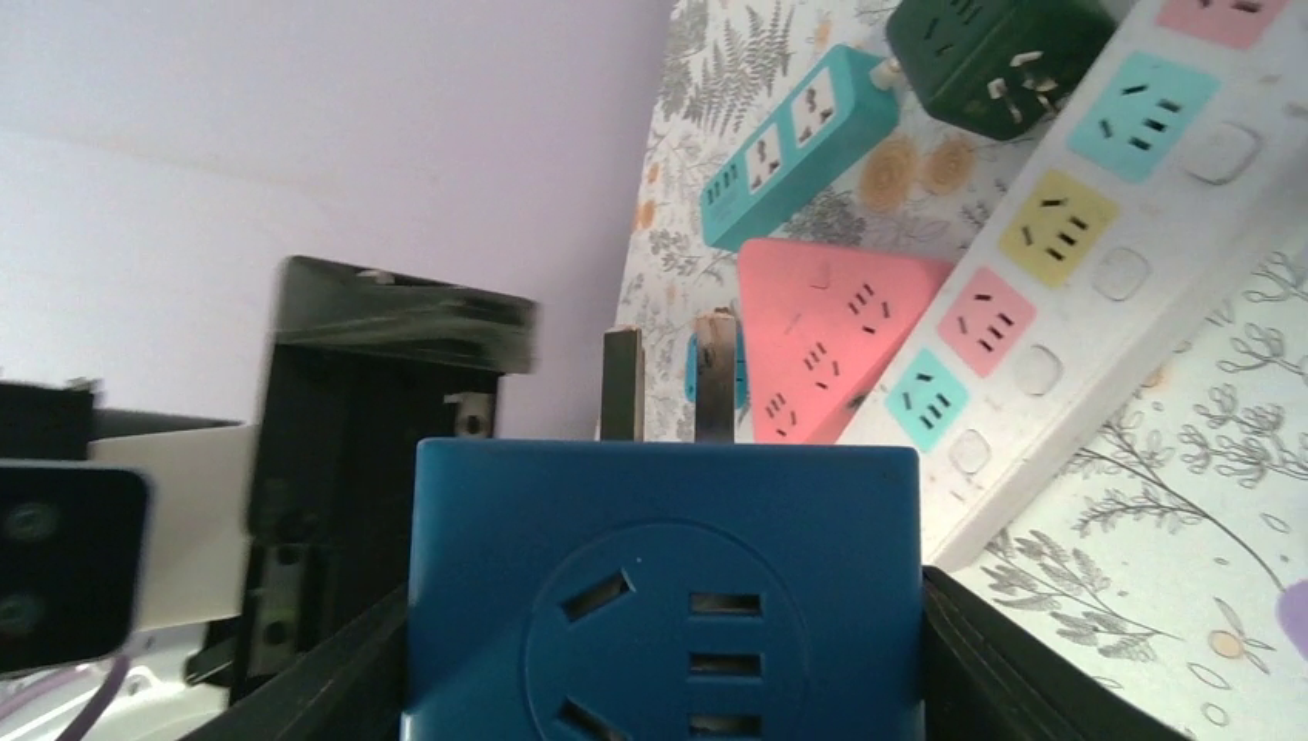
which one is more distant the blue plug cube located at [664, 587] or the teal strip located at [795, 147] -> teal strip
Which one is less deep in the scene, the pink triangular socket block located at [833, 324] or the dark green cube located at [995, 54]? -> dark green cube
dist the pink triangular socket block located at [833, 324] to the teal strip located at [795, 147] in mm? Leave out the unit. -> 118
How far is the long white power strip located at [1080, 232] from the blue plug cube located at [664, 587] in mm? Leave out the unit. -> 226
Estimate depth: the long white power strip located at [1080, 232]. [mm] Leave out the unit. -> 230
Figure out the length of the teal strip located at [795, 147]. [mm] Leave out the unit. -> 153
